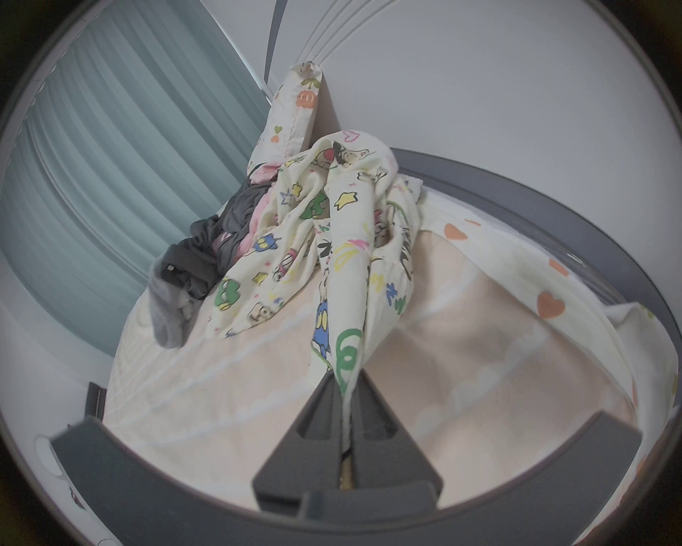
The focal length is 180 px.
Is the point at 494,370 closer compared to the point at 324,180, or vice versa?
the point at 494,370

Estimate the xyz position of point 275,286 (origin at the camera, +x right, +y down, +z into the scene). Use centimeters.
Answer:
(-8.3, 1.7, 22.9)

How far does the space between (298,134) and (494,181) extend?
41.3 centimetres

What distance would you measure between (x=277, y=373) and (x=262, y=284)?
11.7 cm

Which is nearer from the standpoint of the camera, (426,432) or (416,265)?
(426,432)

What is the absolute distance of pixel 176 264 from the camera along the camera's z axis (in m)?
0.261

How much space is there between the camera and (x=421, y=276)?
0.165 m

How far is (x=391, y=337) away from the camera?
147mm

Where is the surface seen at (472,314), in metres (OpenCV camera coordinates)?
(0.106, 0.033, 0.126)

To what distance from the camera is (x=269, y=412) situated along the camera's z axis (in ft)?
0.486

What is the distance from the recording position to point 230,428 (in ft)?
0.489

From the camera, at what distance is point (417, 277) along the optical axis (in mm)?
165

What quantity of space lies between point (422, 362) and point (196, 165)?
1.578 m

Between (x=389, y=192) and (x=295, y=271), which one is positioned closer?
(x=389, y=192)

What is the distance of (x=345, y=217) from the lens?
0.430 feet

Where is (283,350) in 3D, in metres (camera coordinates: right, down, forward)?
(-0.062, 0.085, 0.188)

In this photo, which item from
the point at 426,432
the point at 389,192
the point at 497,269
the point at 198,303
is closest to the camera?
the point at 426,432

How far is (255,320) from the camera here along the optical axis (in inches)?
8.97

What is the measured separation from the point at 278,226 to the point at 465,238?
0.241 metres

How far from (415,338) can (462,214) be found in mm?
146

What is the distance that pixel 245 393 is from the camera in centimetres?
17.1

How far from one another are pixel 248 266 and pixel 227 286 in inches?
1.56

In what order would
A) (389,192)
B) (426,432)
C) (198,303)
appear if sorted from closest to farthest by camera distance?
(426,432) → (389,192) → (198,303)
